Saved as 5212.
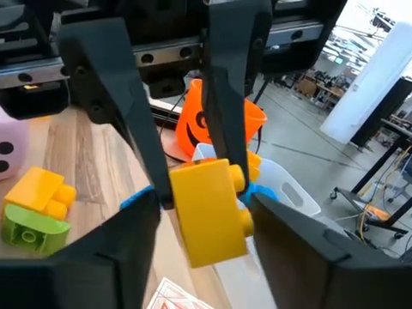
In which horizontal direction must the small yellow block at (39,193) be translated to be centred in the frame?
right
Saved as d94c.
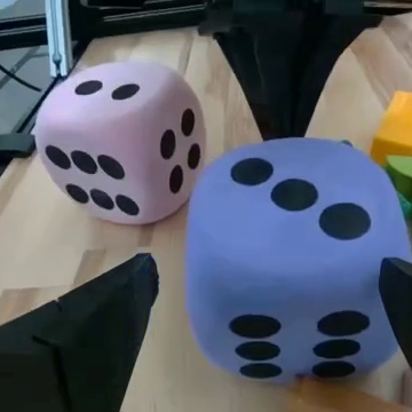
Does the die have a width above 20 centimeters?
No.
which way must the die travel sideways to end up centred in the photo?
right
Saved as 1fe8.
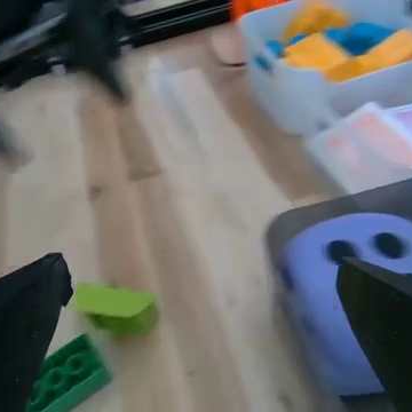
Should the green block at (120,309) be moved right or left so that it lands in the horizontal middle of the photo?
right
